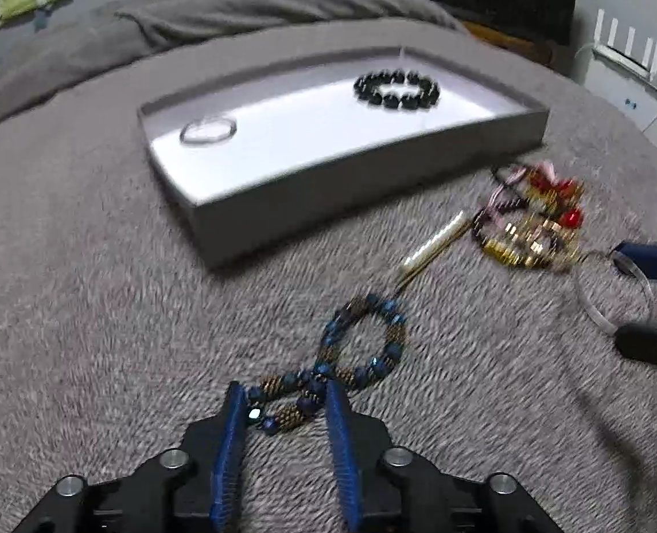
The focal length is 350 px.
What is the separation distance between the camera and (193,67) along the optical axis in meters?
0.43

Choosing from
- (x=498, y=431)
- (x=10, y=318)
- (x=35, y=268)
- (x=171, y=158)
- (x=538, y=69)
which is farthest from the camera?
(x=538, y=69)

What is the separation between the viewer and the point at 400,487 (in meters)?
0.07

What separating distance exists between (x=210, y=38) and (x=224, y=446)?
0.73 m

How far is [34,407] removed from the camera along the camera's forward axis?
0.10m

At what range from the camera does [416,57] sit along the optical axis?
0.34 metres

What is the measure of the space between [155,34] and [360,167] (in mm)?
635

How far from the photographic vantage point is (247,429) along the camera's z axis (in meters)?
0.10

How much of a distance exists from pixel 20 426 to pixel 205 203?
129 mm

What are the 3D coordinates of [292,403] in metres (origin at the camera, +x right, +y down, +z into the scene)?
(-0.012, 0.046, 0.113)

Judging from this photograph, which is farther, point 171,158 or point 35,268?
point 171,158

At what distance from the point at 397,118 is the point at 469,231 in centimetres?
14.2

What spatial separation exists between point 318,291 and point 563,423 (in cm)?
11.9

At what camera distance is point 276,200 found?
14.9 centimetres

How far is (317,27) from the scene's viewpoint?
0.59 meters

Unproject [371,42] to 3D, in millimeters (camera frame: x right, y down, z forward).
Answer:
(81, -374, 500)

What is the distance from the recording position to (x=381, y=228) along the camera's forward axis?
0.17 metres

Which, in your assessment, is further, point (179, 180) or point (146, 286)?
point (179, 180)

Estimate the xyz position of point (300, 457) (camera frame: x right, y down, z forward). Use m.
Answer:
(-0.008, 0.061, 0.101)

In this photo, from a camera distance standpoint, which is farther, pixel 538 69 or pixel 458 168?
pixel 538 69

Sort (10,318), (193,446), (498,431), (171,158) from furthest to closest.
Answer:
(171,158)
(10,318)
(498,431)
(193,446)

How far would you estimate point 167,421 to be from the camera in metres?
0.11

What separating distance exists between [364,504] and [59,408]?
127mm
